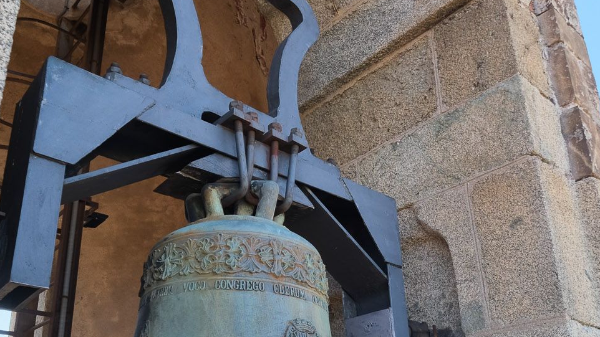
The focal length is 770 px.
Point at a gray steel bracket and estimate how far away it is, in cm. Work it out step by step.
Location: (189, 143)
Opposite edges: (35, 80), (395, 229)
Span in the image = sqrt((395 - 35)^2 + (229 - 80)^2) = 390 px
Actual span: about 111.2 cm
Distance from the camera = focal length * actual span / span in the image = 770 * 111.2 / 390 = 219.5 cm
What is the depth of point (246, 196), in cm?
221.7
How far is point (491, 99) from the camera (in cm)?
275.7
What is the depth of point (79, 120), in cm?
191.4
